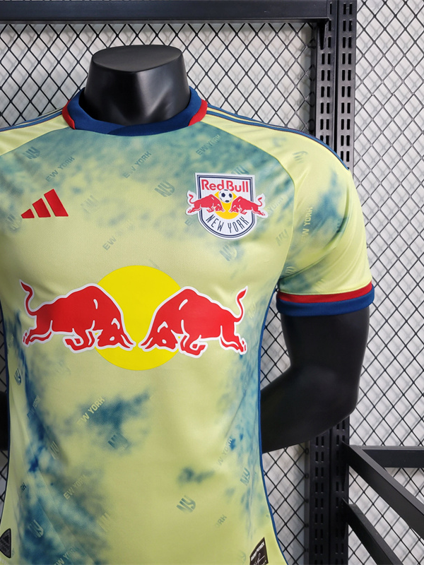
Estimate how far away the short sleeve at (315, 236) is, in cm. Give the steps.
Edge pixels: (334, 157), (356, 311)
Actual span ≈ 18.6 cm
Apparent span = √((356 − 334)² + (311 − 157)²) = 156 px
Focal length ≈ 570 px
Depth = focal length × actual span ÷ apparent span = 570 × 18.6 ÷ 156 = 68.0 cm
